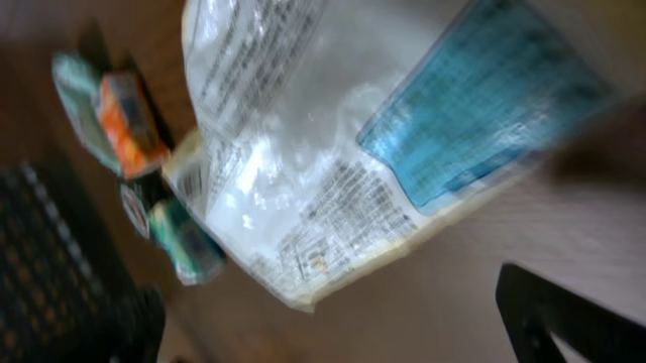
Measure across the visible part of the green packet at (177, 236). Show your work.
Physical span ≈ 7.9 cm
Opposite edges: (153, 208), (211, 277)
Apparent span = √((211 - 153)² + (277 - 208)²) = 90 px
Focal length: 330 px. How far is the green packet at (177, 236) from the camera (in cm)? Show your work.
Depth = focal length × physical span / apparent span = 330 × 7.9 / 90 = 29.0 cm
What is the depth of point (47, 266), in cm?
50.0
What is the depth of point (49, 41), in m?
0.370
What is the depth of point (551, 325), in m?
0.073
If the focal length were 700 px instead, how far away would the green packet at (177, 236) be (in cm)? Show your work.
Depth = focal length × physical span / apparent span = 700 × 7.9 / 90 = 61.4 cm
